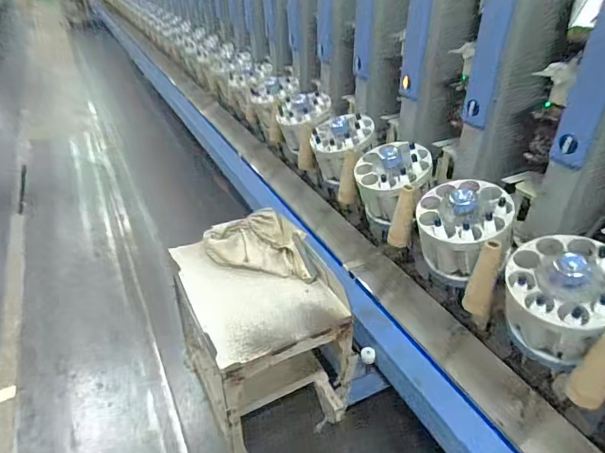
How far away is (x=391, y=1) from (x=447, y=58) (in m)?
0.407

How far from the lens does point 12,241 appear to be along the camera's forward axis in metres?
2.423

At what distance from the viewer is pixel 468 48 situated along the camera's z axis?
1319 mm

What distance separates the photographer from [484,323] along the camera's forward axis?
145.8cm

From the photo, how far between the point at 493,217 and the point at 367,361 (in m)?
0.677

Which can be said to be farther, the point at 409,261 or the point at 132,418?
the point at 409,261

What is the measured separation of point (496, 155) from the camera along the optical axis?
1314 millimetres

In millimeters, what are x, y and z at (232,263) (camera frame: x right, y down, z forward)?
(-224, 119, 1337)

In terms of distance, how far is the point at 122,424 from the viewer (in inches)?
57.21

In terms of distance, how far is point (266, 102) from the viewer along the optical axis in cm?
193.8

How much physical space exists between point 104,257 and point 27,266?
0.407 metres

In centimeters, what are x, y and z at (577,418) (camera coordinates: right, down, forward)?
(80.5, 56.2, 117.4)

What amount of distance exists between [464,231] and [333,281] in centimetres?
41.2

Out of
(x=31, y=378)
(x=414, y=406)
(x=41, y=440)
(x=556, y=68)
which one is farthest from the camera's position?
(x=31, y=378)

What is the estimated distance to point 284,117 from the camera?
1.783m

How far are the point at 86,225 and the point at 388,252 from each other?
1.771 metres

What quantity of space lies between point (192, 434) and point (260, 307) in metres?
0.554

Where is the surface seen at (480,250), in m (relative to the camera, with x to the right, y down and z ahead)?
(0.450, 0.061, 1.028)

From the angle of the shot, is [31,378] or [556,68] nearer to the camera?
[556,68]

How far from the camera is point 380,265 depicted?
176.3 cm

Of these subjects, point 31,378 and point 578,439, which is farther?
point 31,378

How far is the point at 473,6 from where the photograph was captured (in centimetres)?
134.1

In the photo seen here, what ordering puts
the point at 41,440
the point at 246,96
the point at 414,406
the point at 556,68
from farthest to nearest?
the point at 246,96, the point at 41,440, the point at 414,406, the point at 556,68
